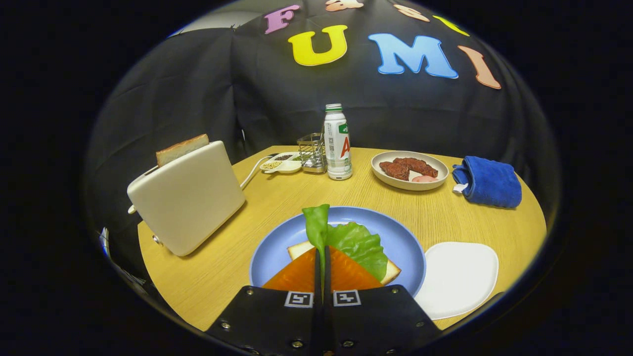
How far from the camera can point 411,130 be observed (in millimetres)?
568

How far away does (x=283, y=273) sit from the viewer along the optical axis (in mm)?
96

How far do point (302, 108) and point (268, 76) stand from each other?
1.093ft

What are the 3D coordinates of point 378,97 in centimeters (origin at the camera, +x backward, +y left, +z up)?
(-55.4, -23.7, 41.8)

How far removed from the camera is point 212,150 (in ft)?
0.778

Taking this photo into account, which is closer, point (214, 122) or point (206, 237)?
point (206, 237)

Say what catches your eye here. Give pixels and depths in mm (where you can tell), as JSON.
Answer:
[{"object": "green cap", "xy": [334, 108], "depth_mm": 321}, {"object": "lettuce leaf", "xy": [357, 245], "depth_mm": 155}, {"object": "cream toaster", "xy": [186, 198], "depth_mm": 194}, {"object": "folded blue towel", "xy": [489, 181]}, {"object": "desk", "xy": [277, 198], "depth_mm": 361}, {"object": "white cord", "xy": [254, 169]}]

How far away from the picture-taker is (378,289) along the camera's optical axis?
0.217 ft

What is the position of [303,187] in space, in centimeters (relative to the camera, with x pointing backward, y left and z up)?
(-39.3, 4.3, -0.9)

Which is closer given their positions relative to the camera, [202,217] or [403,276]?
[403,276]

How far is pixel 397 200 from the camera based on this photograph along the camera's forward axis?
0.302 metres

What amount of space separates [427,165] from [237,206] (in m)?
0.491

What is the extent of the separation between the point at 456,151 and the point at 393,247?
0.645m

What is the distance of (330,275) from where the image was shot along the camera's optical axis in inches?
3.64

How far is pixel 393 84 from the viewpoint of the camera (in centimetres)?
49.7

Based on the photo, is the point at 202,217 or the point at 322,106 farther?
the point at 322,106

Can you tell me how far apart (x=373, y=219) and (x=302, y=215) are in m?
0.108

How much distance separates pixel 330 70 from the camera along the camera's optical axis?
0.562m
